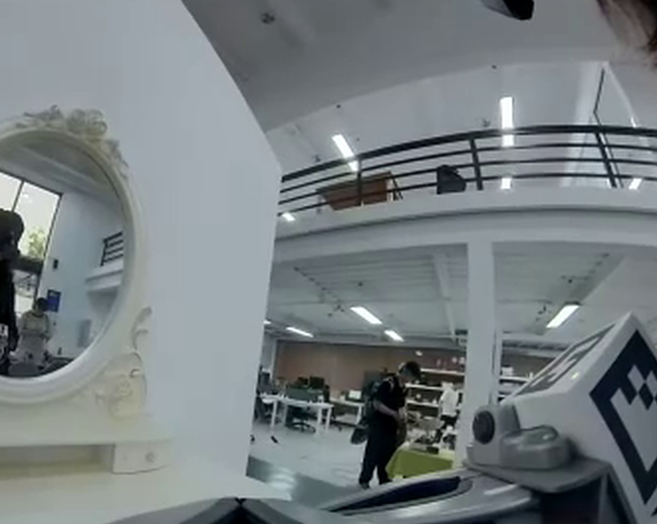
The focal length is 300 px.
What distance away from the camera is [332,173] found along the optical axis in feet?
13.517

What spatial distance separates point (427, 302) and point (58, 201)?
480.3 centimetres

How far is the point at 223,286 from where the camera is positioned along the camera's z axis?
99.1 cm

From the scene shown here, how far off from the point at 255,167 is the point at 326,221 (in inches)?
90.49

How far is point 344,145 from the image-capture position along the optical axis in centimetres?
551.4

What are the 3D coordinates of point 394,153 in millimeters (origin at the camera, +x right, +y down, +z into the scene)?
(854, -1390, 4021)

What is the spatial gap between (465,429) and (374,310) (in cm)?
328.0

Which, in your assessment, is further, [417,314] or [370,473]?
[417,314]

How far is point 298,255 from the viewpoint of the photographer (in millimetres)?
3687

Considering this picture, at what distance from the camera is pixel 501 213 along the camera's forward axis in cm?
275.7

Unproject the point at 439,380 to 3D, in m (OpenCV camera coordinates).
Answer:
(2.396, 2.307, 5.928)

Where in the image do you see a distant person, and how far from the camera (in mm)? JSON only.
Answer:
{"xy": [380, 429], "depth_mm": 3194}

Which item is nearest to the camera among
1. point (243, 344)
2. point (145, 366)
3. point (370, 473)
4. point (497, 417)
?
point (497, 417)

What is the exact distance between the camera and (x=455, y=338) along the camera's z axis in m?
6.089

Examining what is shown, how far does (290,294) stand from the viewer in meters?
5.008

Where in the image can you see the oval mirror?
(22,272)

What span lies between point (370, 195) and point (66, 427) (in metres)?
3.484

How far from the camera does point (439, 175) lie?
384.1 centimetres

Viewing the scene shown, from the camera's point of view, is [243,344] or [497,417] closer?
[497,417]
